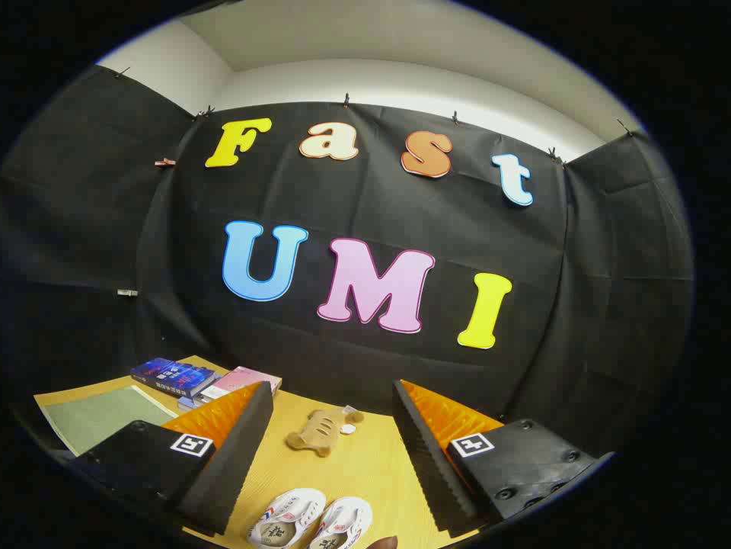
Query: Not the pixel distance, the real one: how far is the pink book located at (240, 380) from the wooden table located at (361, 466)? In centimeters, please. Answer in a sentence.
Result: distance from the pink book located at (240, 380) to the wooden table located at (361, 466) is roughly 42 cm
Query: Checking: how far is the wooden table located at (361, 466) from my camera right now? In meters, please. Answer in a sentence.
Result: The wooden table located at (361, 466) has a depth from the camera of 0.41 m.
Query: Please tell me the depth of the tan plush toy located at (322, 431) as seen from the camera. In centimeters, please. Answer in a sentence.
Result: From where the picture was taken, the tan plush toy located at (322, 431) is about 48 cm away.
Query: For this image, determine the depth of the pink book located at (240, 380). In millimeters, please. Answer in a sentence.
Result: Along the camera's viewing axis, the pink book located at (240, 380) is 577 mm out.
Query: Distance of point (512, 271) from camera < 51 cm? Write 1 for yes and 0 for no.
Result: 0
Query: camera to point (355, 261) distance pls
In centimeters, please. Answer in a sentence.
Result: From the viewpoint of this photo, point (355, 261) is 83 cm away.
